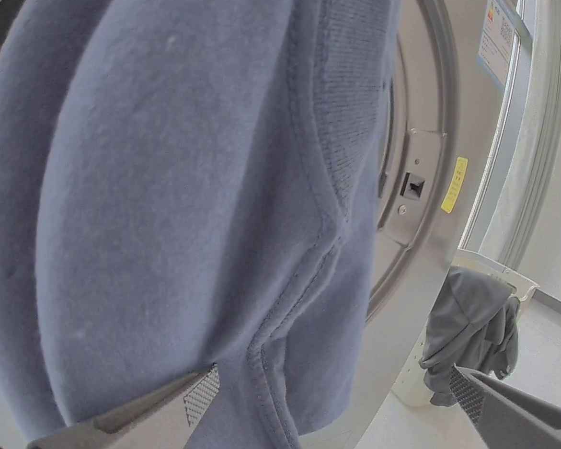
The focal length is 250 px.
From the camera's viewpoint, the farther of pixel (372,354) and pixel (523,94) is pixel (523,94).
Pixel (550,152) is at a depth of 45.8 inches.
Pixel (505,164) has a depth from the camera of 48.0 inches.
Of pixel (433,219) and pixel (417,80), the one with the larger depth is pixel (433,219).
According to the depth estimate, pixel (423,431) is 14.4 inches from the camera.
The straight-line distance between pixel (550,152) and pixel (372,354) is 87.7 inches.
